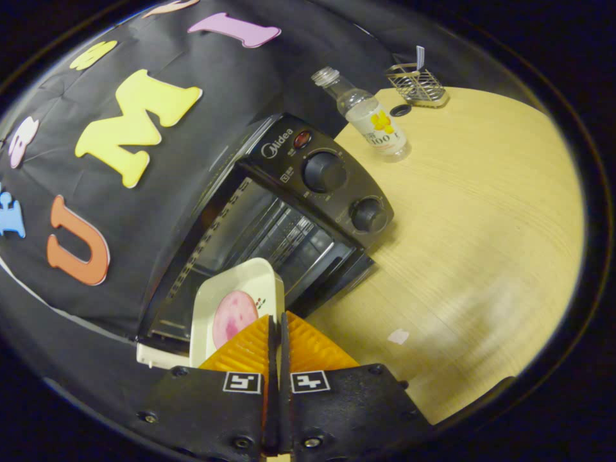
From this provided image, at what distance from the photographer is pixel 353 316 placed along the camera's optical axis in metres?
0.23

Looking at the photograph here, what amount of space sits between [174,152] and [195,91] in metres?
0.20

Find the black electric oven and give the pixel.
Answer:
[273, 212]

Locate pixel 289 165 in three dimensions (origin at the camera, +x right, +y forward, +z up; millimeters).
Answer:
(-13, 150, 57)

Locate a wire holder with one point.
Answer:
[418, 86]

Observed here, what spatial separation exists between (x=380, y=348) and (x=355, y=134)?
464 mm

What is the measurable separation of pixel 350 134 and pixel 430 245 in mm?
365

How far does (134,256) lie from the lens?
42.8 centimetres

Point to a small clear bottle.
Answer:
(369, 115)

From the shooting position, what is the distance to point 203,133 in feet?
1.36

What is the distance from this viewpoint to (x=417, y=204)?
242 mm

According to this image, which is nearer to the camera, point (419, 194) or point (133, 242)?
point (419, 194)

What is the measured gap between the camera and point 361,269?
229mm

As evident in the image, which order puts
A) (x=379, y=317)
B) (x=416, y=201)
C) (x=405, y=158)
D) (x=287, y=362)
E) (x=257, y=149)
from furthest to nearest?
(x=405, y=158) > (x=416, y=201) > (x=379, y=317) > (x=257, y=149) > (x=287, y=362)

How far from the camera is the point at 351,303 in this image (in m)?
0.24

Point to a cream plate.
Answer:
[244,276]

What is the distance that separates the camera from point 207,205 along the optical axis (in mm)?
146

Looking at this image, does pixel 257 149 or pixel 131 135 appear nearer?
pixel 257 149

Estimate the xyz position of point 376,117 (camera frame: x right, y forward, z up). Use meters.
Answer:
(0.103, 0.232, 0.176)

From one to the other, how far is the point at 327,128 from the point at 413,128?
0.31 m

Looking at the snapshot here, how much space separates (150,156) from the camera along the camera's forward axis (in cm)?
37.6
